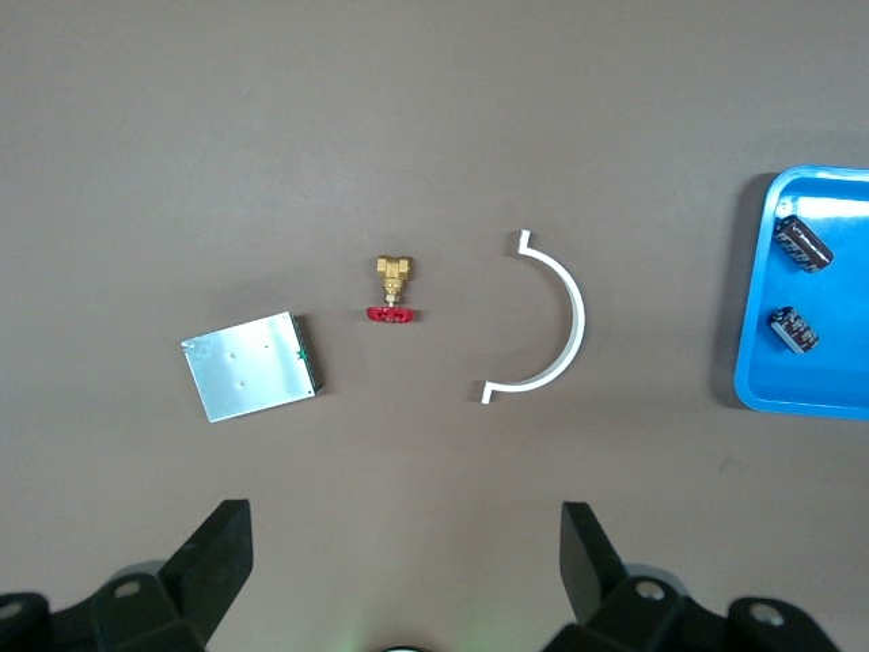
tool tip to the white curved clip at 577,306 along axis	41.3 centimeters
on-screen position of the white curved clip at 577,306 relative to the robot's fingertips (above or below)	above
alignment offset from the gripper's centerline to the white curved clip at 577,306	16.0 centimeters right and 5.4 centimeters up
